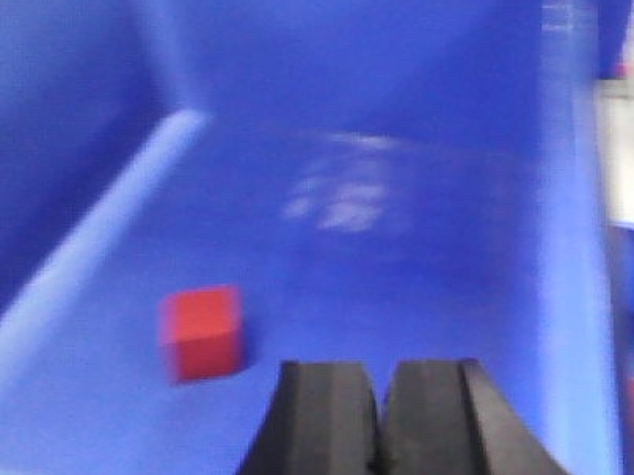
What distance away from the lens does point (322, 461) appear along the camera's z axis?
91mm

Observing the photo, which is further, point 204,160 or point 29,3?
point 204,160

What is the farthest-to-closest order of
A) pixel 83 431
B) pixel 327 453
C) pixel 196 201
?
pixel 196 201
pixel 83 431
pixel 327 453

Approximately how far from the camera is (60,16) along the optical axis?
20.55 inches

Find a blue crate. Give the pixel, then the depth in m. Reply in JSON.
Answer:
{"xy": [63, 166], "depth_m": 0.546}

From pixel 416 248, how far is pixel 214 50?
0.239 metres

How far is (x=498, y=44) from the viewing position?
0.555m

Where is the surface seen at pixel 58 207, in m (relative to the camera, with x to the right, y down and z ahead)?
(-0.173, -0.021, 0.540)

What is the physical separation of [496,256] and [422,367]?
0.419 m

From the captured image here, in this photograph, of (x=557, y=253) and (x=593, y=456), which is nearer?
(x=593, y=456)

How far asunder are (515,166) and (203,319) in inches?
11.49

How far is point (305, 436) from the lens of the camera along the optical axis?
96 millimetres

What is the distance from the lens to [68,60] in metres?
0.538

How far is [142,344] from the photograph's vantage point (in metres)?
0.464

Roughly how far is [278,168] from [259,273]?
0.387 ft

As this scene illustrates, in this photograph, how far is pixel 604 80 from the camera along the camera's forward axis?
2.173ft

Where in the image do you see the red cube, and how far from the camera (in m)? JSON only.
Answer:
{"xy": [201, 331], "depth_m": 0.419}

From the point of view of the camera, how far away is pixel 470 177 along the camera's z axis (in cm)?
58.7

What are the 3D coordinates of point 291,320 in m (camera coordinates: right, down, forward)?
(-0.015, 0.051, 0.478)
